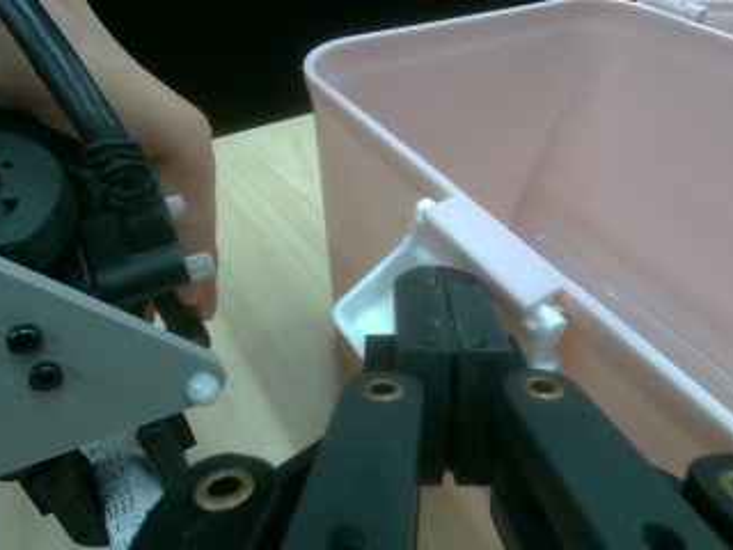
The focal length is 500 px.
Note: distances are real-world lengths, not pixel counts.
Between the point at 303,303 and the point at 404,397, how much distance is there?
188 millimetres

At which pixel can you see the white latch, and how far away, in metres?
[367,312], 0.116 metres

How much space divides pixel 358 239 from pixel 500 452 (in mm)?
103

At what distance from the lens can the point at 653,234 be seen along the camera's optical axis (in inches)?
9.49

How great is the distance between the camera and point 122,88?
3.66 inches

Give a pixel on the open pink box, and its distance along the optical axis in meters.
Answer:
[649, 147], 0.226 meters

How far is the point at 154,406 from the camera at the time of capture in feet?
0.255

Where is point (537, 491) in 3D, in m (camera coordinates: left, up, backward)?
(-0.022, -0.028, -0.062)

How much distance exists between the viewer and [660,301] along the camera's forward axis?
247 mm

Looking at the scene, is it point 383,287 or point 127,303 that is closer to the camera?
point 127,303

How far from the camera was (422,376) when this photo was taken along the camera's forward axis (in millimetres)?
79

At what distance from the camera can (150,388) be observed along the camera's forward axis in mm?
76

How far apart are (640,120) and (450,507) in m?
0.190

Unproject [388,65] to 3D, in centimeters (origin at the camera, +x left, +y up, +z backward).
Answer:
(-0.8, 7.7, -18.1)

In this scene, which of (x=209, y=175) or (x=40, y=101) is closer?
(x=40, y=101)

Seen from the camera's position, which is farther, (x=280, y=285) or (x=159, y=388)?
(x=280, y=285)

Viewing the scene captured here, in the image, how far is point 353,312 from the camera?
0.381ft

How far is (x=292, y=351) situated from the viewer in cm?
23.4
